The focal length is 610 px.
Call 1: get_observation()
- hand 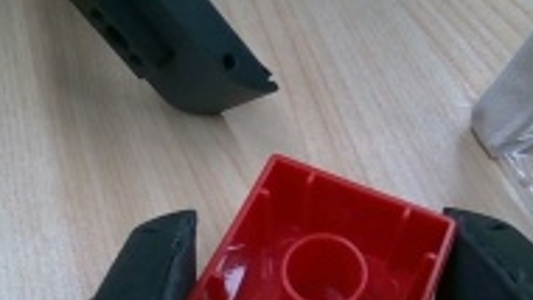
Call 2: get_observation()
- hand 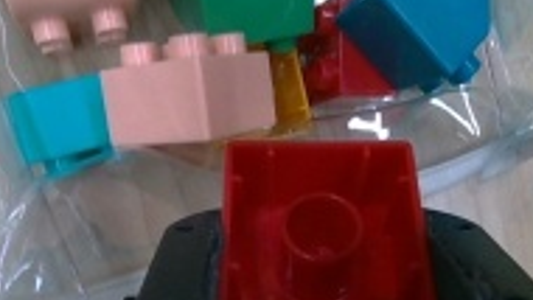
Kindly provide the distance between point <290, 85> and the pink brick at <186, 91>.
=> Close to 1.9 inches.
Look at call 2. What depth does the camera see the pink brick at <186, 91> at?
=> The depth is 5.6 inches.
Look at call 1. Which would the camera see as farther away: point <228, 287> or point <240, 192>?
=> My answer is point <240, 192>.
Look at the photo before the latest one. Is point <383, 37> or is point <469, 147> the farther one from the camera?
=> The more distant is point <383, 37>.
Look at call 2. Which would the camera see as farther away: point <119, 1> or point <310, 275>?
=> I'd go with point <119, 1>.
